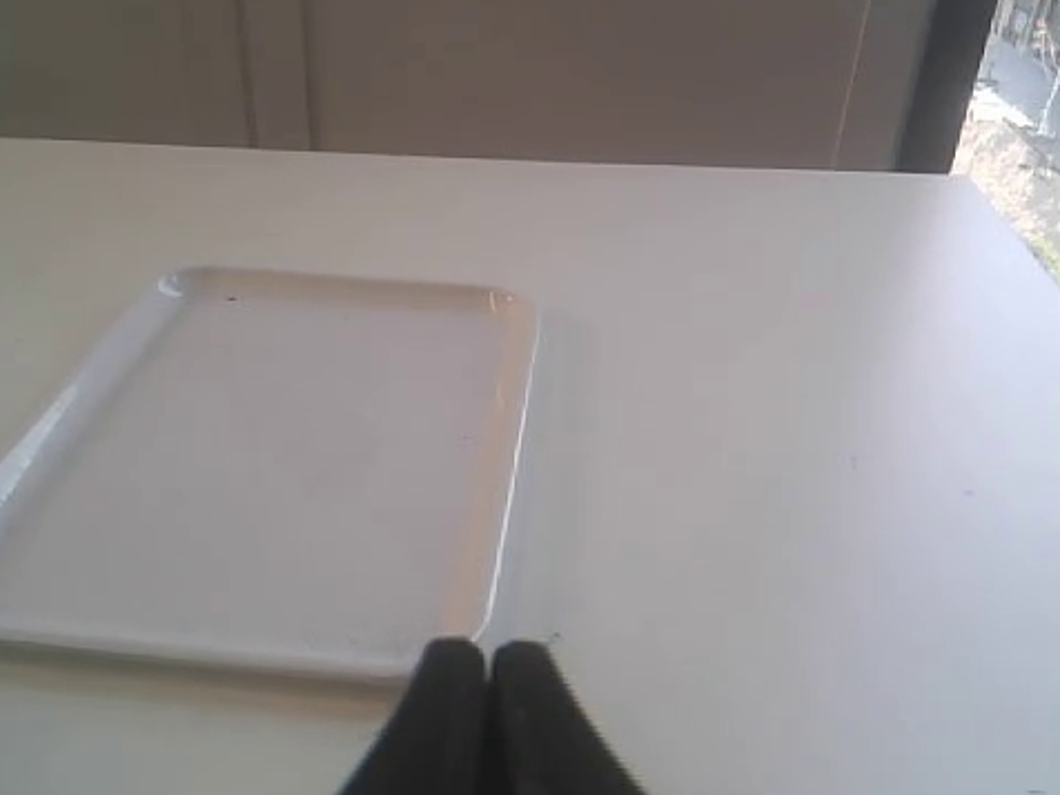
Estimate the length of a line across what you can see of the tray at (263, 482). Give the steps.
Real span ≈ 19.3 cm
Opposite edges: (18, 441), (510, 492)
Span in the image = √((510 - 18)² + (492 - 441)²) = 495 px
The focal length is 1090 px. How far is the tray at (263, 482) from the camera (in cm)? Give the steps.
Depth = focal length × real span / span in the image = 1090 × 19.3 / 495 = 42.5 cm
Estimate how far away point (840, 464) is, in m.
0.44
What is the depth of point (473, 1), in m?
0.76
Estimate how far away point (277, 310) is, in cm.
53.5
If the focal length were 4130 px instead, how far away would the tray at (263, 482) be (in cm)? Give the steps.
Depth = focal length × real span / span in the image = 4130 × 19.3 / 495 = 161.0 cm
